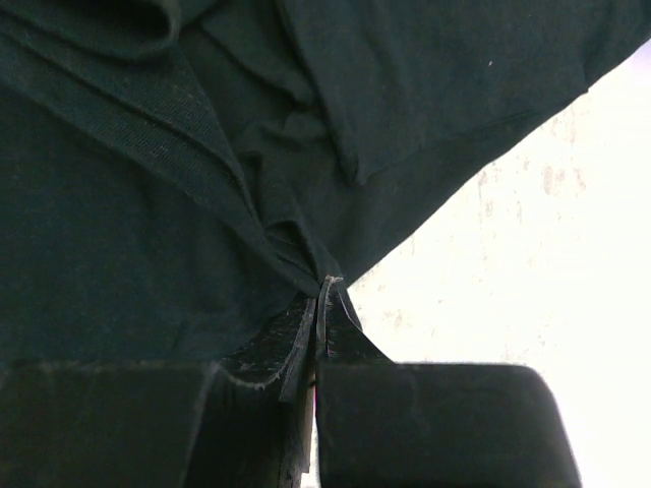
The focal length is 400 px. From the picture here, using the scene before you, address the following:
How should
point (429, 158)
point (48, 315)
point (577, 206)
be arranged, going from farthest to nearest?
point (577, 206) → point (429, 158) → point (48, 315)

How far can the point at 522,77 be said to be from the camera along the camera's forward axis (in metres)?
0.25

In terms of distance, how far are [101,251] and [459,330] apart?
0.27 metres

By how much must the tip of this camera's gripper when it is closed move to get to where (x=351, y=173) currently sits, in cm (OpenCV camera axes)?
(1.4, -5.4, 5.7)

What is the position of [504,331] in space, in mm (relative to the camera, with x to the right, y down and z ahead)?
(155, 82, 362)

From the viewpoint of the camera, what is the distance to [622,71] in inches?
12.22

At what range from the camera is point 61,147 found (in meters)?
0.16

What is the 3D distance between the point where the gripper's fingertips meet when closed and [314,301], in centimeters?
2.7

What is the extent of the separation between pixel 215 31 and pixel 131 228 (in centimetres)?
9.3

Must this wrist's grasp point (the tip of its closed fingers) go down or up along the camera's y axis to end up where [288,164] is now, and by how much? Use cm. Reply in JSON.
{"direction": "up", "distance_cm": 5.7}

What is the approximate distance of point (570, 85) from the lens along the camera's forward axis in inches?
10.36

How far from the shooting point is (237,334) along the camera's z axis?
0.21 metres

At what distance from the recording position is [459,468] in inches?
1.13

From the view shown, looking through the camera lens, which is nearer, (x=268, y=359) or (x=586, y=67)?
(x=268, y=359)

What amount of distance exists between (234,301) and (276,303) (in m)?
0.02

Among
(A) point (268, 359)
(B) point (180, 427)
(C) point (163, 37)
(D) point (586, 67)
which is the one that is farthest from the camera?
(D) point (586, 67)

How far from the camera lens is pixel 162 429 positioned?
0.100ft

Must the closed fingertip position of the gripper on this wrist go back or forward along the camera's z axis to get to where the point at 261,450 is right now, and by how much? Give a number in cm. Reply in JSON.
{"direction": "back", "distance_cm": 9.4}

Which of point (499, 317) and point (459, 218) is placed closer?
point (459, 218)

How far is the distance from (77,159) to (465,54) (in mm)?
205

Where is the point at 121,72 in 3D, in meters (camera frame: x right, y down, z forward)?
(-0.071, -0.057, 0.133)

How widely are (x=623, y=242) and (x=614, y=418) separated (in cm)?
19.6

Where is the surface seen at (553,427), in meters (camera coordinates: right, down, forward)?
(0.017, 0.014, 0.031)

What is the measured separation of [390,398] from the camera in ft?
0.10

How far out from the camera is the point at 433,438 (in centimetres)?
3.0

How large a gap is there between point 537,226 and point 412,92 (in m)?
0.18

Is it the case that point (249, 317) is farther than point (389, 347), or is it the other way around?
point (389, 347)
